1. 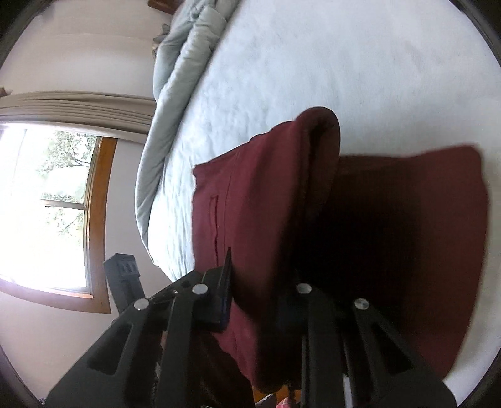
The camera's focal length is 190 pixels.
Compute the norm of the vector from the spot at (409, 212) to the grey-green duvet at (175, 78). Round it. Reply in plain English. Straight line: 82 cm.
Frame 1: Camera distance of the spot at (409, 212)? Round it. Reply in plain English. Approximately 9 cm.
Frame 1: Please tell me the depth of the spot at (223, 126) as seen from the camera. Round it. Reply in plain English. Around 39 cm.
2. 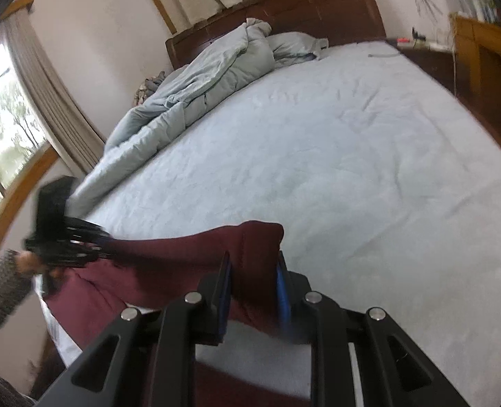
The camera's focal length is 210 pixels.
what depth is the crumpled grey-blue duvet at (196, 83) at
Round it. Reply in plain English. About 89 cm from the camera.
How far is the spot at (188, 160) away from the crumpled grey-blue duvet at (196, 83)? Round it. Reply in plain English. About 50 cm apart.
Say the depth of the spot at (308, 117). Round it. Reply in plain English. Around 52 cm.
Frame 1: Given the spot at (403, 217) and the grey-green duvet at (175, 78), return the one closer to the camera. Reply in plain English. the spot at (403, 217)
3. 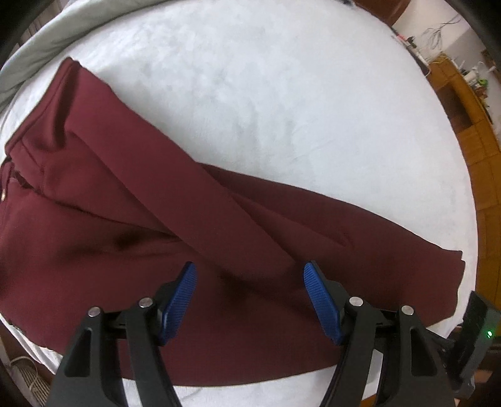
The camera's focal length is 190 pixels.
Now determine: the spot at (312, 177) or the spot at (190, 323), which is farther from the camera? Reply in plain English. The spot at (312, 177), it's more distant.
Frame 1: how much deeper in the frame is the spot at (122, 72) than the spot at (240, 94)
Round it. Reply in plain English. About 75 cm further away.
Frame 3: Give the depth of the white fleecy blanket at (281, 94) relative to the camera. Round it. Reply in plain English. That's 22 cm.
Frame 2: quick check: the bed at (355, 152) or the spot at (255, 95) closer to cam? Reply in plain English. That's the bed at (355, 152).
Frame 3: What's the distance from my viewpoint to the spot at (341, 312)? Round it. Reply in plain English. It's roughly 7 cm from the lens.
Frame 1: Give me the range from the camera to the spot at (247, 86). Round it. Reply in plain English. 35 cm from the camera.
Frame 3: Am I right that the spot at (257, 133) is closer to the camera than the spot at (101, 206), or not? No
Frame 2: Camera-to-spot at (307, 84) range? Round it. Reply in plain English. Roughly 69 cm.
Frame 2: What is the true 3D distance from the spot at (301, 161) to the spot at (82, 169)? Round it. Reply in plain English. It's about 155 cm.
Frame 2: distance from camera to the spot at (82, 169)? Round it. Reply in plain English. 117 cm, roughly.
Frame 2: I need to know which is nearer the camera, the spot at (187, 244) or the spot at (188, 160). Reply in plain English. That would be the spot at (187, 244).
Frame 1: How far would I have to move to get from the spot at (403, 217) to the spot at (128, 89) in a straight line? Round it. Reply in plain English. The distance is about 180 cm.
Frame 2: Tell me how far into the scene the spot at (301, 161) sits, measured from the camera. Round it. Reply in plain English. Looks like 40 cm.
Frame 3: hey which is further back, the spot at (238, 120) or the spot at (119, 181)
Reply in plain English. The farther one is the spot at (238, 120).
